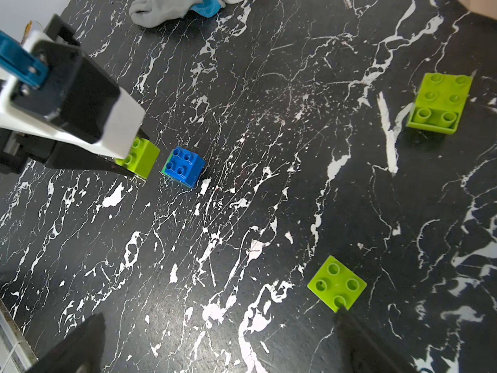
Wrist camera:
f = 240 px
Between the square lime brick at (335, 284) and the lime-green brick at (443, 91), the object the gripper's fingertips would have to travel farther to reach is the lime-green brick.
The answer for where the lime-green brick at (443, 91) is vertically in the image relative to the blue brick at (183, 167) is up.
To place the square lime brick at (335, 284) at the blue brick at (183, 167), the robot would have to move it horizontally to the left in the image.
Pushing the blue brick at (183, 167) to the square lime brick at (335, 284) moves it, in depth from the camera, closer
